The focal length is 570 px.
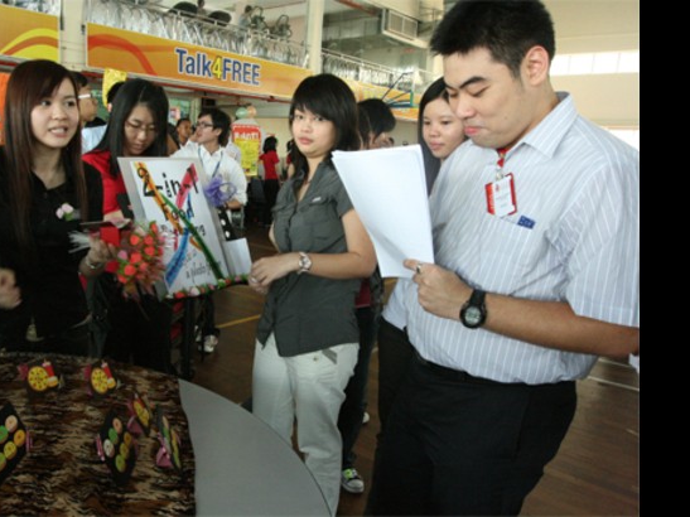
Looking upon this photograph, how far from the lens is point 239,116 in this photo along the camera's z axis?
873 centimetres

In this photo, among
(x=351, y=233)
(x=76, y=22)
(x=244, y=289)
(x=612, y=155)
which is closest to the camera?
(x=612, y=155)

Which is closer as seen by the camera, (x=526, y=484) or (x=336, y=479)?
(x=526, y=484)

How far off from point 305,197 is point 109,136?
0.84 metres

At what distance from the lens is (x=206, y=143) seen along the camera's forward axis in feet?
13.5

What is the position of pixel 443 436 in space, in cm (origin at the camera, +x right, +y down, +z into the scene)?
(20, 37, 120)

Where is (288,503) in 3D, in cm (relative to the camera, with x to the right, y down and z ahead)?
(-8, 37, 85)

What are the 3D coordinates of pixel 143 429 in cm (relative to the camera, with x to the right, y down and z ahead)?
(-35, 30, 97)

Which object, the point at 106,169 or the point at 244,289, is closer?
the point at 106,169

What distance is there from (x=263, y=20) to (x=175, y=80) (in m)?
3.11

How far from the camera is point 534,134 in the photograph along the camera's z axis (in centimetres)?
108

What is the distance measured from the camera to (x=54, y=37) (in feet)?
22.6

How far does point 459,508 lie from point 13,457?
0.83 meters

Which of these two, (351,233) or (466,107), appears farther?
(351,233)

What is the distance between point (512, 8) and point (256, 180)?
330 inches

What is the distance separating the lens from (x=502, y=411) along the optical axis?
1133mm

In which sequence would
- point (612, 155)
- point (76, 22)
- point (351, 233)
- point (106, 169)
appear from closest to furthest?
point (612, 155) < point (351, 233) < point (106, 169) < point (76, 22)

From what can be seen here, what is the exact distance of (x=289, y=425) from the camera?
1758 millimetres

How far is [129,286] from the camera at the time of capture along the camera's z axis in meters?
1.47

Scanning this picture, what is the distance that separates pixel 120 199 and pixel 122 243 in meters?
0.52

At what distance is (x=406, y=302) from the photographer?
1.58 m

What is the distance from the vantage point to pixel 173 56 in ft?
27.9

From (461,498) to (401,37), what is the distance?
1509cm
